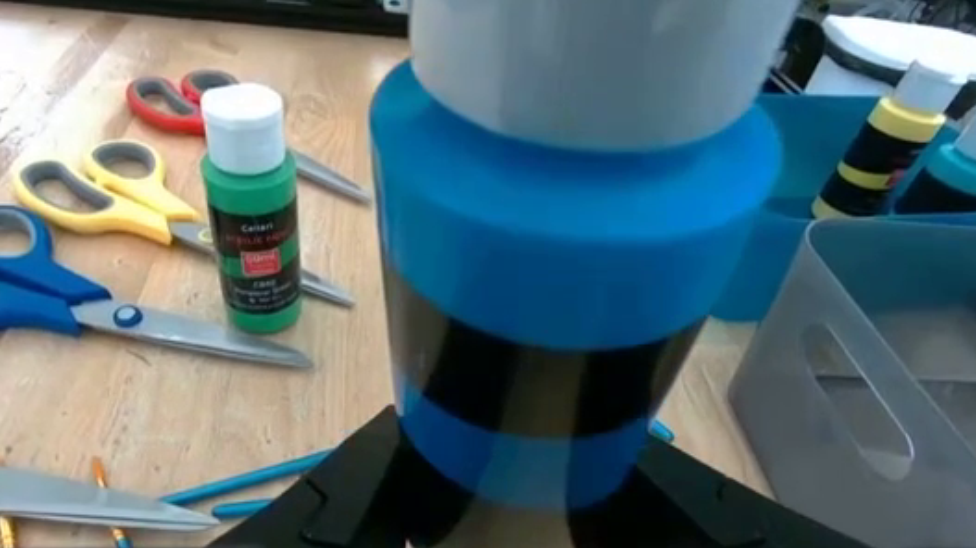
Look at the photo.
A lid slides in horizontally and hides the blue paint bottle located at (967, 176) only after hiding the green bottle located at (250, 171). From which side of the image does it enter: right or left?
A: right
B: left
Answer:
B
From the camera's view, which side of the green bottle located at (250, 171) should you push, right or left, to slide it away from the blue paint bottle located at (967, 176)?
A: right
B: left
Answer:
A
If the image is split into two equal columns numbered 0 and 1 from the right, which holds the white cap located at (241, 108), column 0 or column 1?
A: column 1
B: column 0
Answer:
A
